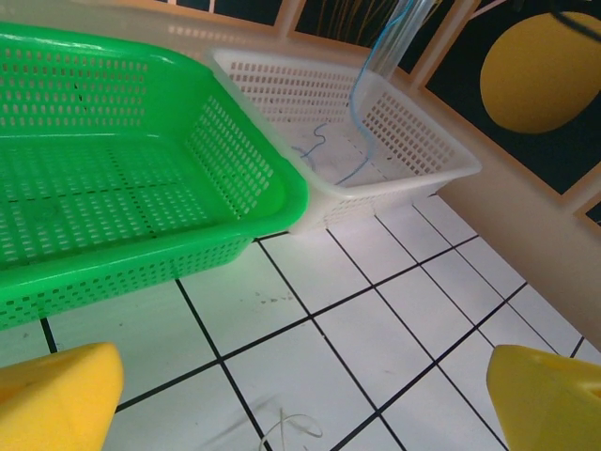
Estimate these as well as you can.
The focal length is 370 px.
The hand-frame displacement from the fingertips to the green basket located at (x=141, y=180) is 16.4 cm to the left, 5.3 cm down and 29.1 cm forward.
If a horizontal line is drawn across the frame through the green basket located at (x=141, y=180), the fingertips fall below it.
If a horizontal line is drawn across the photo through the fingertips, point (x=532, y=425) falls below it.
